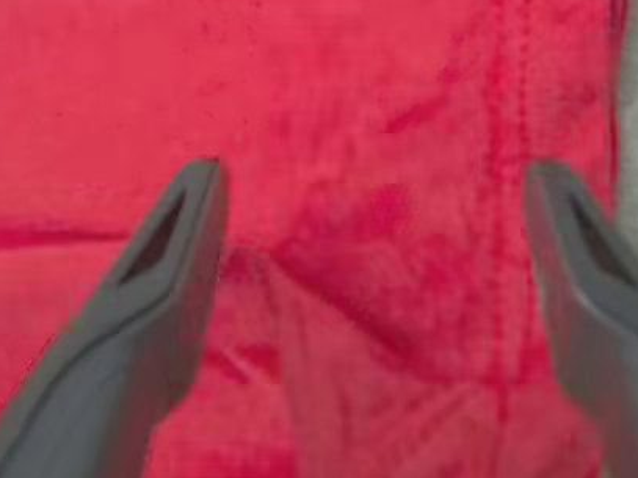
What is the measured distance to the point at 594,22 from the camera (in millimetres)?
116

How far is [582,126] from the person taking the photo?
11.9cm

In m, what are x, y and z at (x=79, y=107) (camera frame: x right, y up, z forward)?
(-0.047, 0.026, 0.152)

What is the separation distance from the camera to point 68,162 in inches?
6.01

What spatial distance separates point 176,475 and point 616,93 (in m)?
0.102

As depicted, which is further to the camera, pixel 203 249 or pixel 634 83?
pixel 634 83

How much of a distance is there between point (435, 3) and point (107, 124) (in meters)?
0.068

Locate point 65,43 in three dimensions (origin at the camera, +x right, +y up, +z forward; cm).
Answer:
(-5.1, 3.9, 15.2)

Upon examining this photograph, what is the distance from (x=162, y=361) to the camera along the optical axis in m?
0.085

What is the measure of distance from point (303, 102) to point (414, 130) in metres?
0.021

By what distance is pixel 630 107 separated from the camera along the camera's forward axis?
0.393ft

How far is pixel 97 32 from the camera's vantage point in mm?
149

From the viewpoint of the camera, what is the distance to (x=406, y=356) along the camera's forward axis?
0.129 metres

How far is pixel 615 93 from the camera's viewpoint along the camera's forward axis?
0.120 m

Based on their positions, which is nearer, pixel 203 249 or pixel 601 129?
pixel 203 249

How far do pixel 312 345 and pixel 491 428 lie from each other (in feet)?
0.105

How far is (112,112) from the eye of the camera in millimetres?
149

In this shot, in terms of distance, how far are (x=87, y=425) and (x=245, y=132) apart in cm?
7.4

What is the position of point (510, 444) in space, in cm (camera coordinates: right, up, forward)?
(3.0, -3.2, 12.2)
